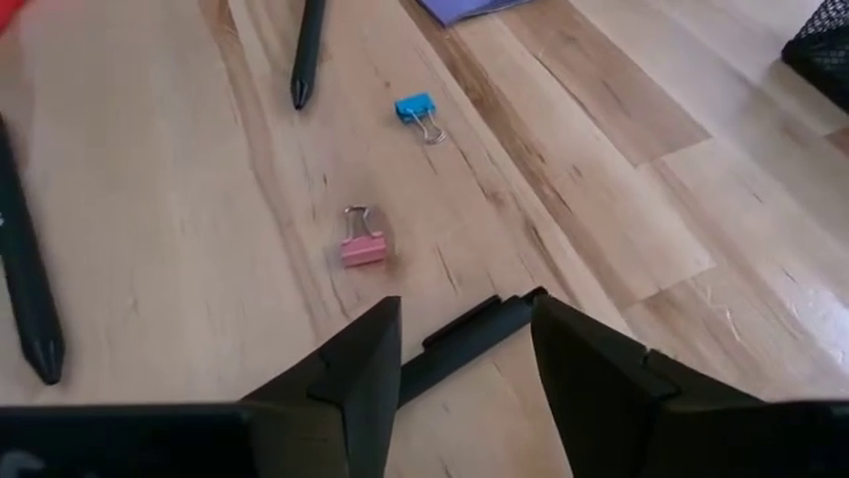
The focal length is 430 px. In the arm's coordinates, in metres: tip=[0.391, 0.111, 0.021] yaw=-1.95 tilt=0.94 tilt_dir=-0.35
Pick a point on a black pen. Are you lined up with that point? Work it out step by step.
Black pen: pixel (464, 336)
Spot straight below the gripper: (471, 345)
Error right in the picture ≈ -0.001 m
Error up in the picture ≈ 0.003 m
Picture right, in the arm's axes = (cos(yaw), sin(yaw)) = (cos(-1.95), sin(-1.95)) = (-0.370, -0.929)
Picture up, in the arm's axes = (-sin(yaw), cos(yaw)) = (0.929, -0.370)
Move = error right × picture right + error up × picture up = -0.001 × (-0.370, -0.929) + 0.003 × (0.929, -0.370) = (0.003, 0.000) m
New position = tip + move = (0.391, 0.111) + (0.003, 0.000) = (0.394, 0.111) m
Distance to move = √(0.003² + 0.000²) = 0.003 m
Lined up (within 0.02 m)? 0.003 < 0.02, so yes
